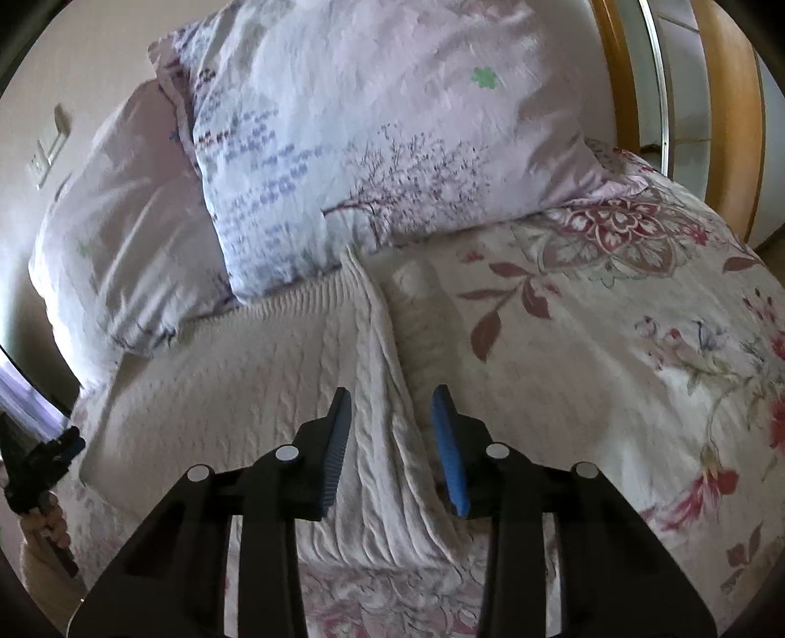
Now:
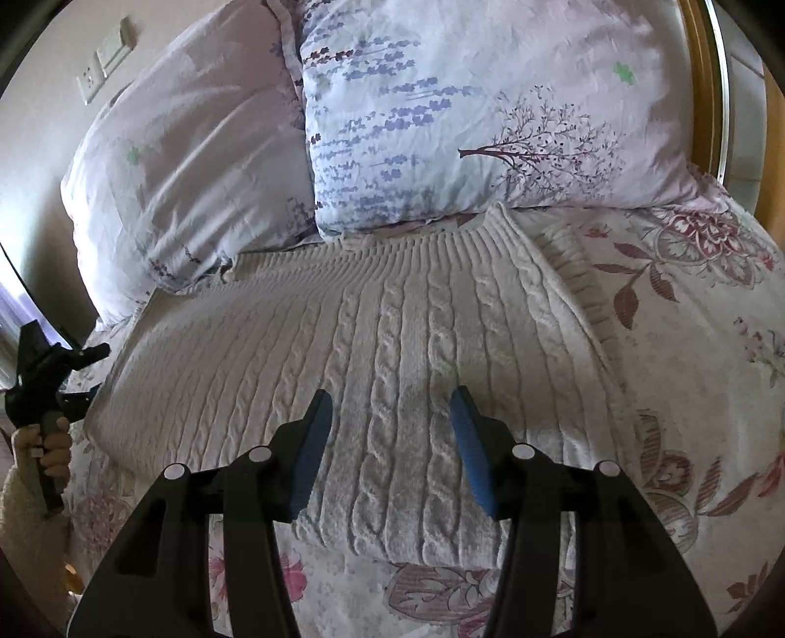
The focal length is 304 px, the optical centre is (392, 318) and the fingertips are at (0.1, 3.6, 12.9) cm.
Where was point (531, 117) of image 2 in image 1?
[381, 160]
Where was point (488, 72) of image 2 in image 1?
[335, 126]
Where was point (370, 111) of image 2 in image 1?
[247, 188]
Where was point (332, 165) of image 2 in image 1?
[229, 242]
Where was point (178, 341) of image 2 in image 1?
[151, 398]
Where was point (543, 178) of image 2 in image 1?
[405, 217]
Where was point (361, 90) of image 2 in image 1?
[238, 170]
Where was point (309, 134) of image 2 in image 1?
[211, 214]
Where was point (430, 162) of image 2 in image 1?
[300, 226]
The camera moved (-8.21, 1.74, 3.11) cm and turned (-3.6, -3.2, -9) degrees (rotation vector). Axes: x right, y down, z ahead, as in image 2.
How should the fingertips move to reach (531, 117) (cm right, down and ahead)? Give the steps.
Same point in image 1: (381, 160)
Lens distortion: too large to triangulate
Depth: about 17.5 cm
Right of the camera: about 10.6 cm
Down from the camera: about -15.3 cm
Offset = (right, down, depth) - fingertips = (10.6, -15.3, 17.5) - (0.1, 3.6, 12.9) = (10.5, -18.9, 4.6) cm
Between the fingers? no
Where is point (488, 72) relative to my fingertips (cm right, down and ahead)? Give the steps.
Same point in image 1: (335, 126)
Lens distortion: too large to triangulate
Depth: about 16.7 cm
Right of the camera: about 7.4 cm
Down from the camera: about -19.0 cm
Offset = (right, down, depth) - fingertips = (7.4, -19.0, 16.7) - (0.1, 3.6, 12.9) = (7.3, -22.6, 3.8) cm
Between the fingers? no
